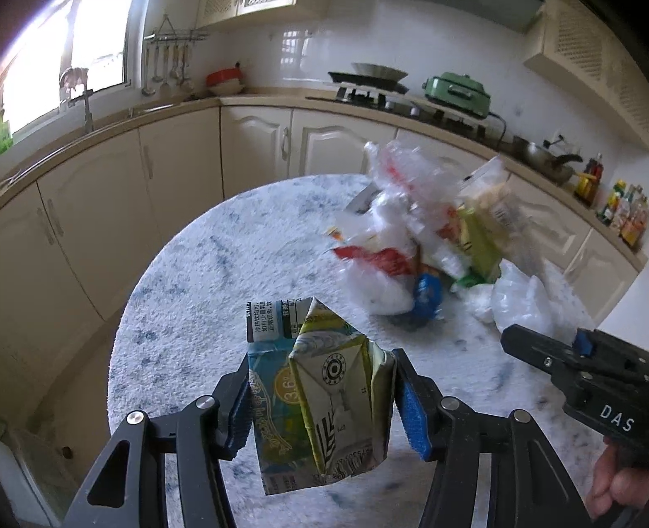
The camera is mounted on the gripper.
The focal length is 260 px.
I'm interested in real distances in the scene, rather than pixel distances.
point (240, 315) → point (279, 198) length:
0.208 meters
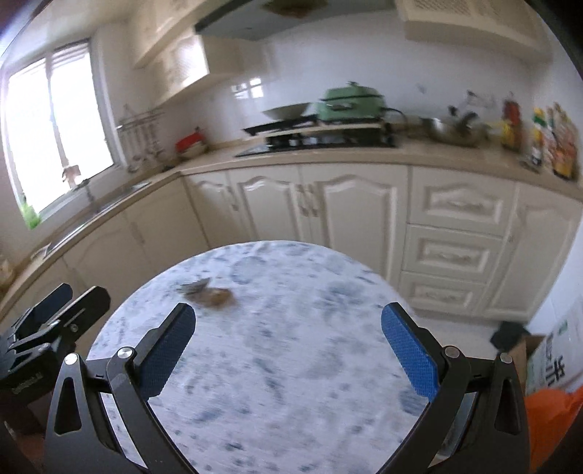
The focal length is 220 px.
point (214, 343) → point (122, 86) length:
2.001 meters
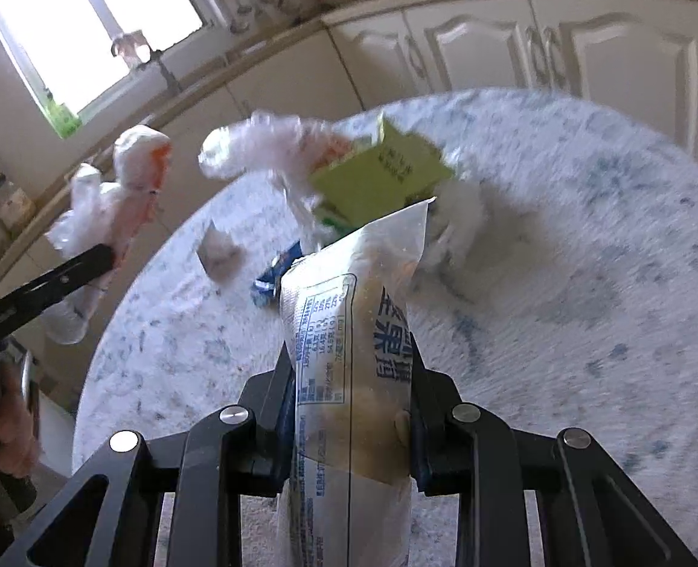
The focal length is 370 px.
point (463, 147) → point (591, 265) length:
0.168 meters
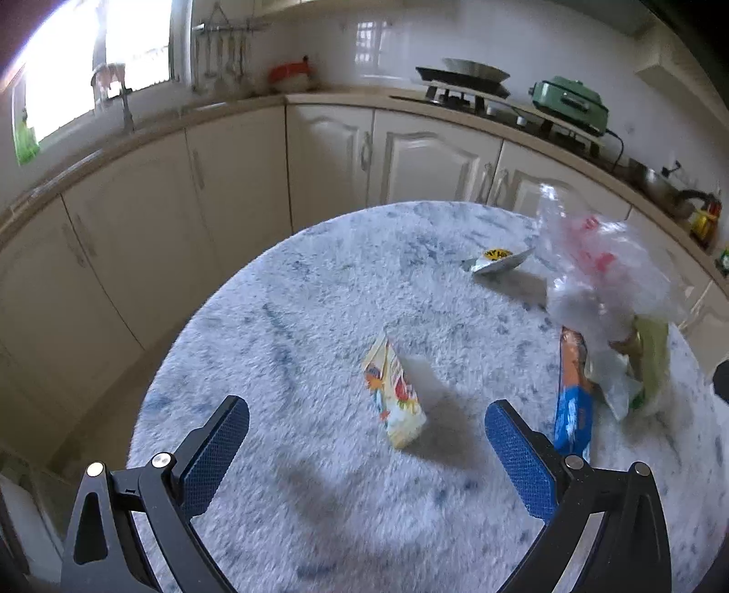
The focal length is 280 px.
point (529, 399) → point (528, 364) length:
0.031 meters
